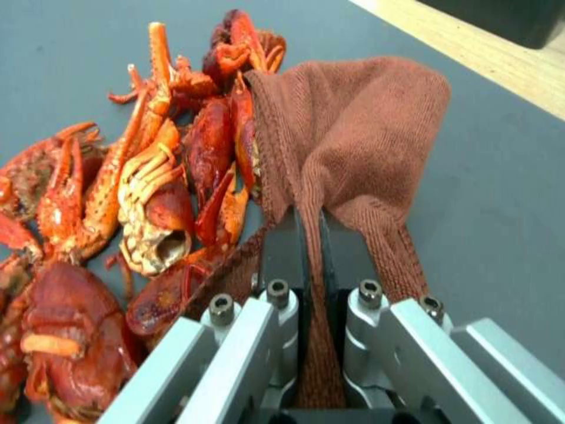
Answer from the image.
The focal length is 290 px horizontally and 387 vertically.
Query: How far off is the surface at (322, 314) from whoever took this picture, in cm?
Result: Measured from the camera, the surface at (322, 314) is 10.3 centimeters away.
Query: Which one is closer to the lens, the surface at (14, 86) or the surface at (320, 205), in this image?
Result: Between the surface at (14, 86) and the surface at (320, 205), the one more in the foreground is the surface at (320, 205).
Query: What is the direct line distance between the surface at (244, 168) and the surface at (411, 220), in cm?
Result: Taking depth into account, the surface at (244, 168) and the surface at (411, 220) are 10.0 centimeters apart.
